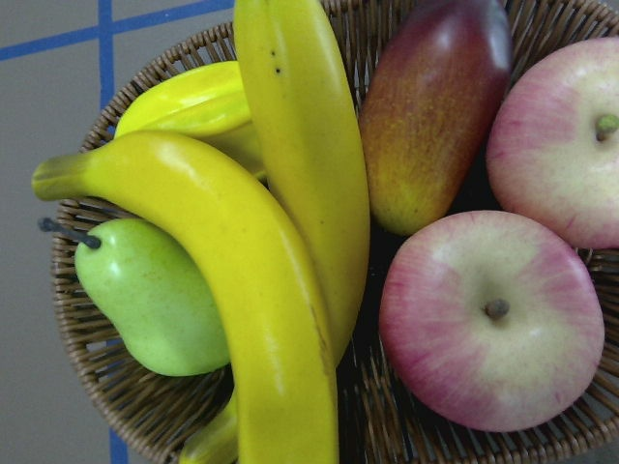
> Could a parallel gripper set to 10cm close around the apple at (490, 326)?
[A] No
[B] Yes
B
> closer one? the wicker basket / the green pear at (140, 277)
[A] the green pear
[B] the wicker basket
A
